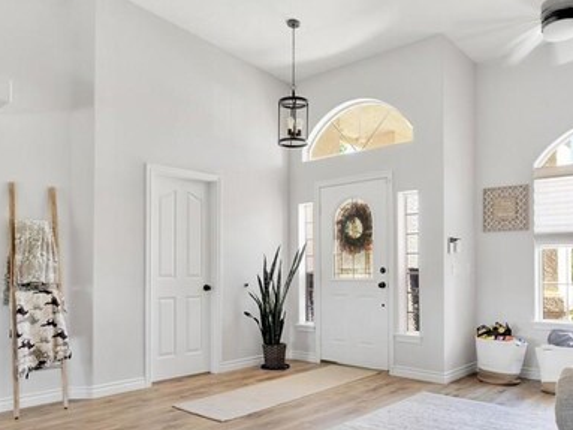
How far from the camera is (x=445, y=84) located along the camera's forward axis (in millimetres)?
4804

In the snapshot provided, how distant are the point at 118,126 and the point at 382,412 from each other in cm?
318

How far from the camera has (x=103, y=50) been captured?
4.31 m

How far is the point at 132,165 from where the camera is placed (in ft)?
14.6

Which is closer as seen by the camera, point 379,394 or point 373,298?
point 379,394

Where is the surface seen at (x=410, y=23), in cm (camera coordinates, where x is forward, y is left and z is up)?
(464, -113, 173)

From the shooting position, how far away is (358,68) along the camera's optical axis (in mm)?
5465

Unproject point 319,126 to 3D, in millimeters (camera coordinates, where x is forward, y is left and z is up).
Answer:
(5776, -379, 1001)

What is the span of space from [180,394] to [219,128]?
8.74 ft

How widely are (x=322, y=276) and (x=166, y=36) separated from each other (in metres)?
2.90

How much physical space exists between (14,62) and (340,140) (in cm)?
324

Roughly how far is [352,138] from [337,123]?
29 centimetres

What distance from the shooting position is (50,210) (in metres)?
4.04

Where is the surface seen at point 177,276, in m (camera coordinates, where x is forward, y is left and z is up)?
(4.80, 1.06, -0.60)

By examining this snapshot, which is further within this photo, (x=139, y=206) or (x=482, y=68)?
(x=482, y=68)

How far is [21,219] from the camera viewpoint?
389 centimetres

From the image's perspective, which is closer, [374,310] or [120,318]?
[120,318]

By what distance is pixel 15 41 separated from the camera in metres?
4.01

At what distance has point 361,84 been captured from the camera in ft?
17.8

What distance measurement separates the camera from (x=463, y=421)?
11.0 feet

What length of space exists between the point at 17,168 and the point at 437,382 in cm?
402
